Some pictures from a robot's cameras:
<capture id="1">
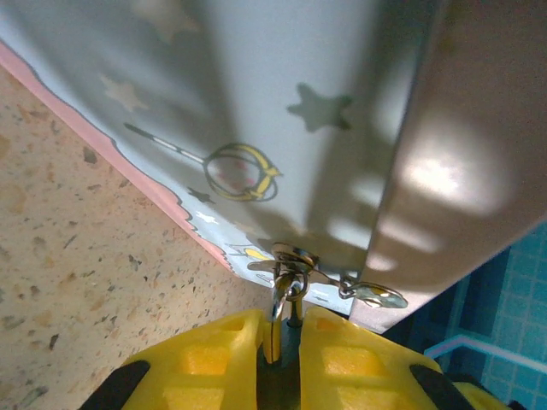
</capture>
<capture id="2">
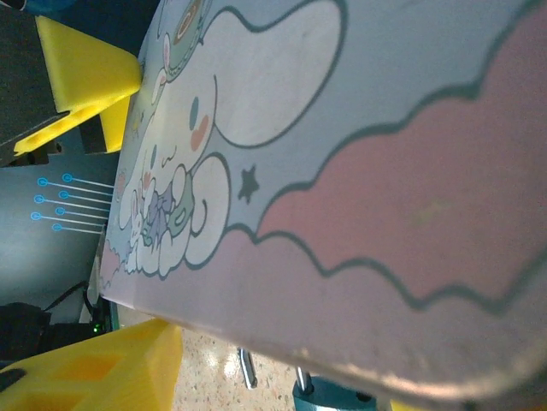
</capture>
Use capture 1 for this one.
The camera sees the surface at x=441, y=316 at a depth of 602 mm.
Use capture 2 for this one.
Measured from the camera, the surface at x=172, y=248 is 79 mm away.
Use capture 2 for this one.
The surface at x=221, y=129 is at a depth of 66 mm.
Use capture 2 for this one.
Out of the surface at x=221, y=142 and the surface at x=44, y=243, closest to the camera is the surface at x=221, y=142.
